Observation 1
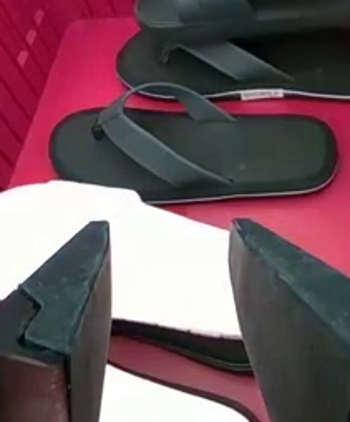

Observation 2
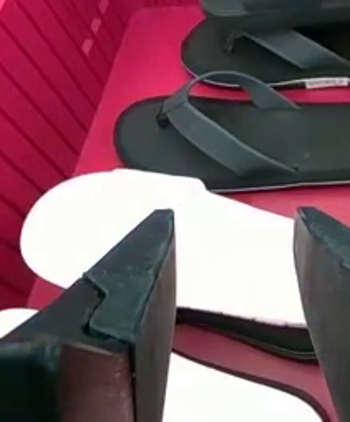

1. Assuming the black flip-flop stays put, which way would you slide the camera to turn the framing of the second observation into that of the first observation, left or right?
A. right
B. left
A
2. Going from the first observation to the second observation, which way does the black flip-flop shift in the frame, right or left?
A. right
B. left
A
